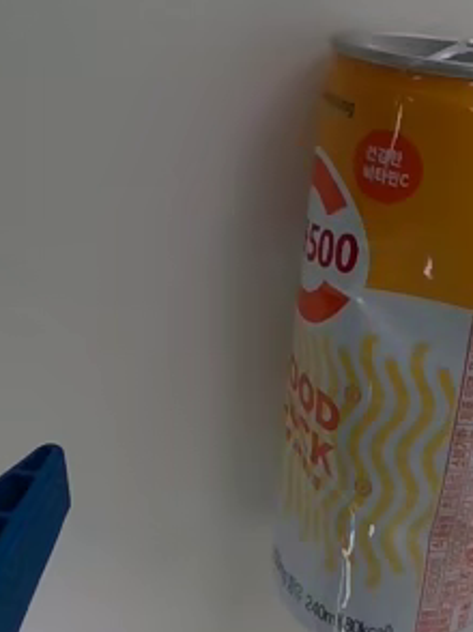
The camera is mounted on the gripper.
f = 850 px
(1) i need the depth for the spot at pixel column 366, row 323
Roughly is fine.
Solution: 163 millimeters.
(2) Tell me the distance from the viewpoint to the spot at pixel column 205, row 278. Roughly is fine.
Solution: 194 millimeters.
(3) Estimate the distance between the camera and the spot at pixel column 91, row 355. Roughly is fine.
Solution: 193 millimeters.
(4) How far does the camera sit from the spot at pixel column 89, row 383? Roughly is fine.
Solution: 196 millimeters.
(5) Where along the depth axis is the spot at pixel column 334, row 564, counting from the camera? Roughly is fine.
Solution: 184 millimeters.
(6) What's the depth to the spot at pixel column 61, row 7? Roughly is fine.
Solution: 162 millimeters.
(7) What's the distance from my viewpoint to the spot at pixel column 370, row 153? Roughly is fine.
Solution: 150 millimeters.
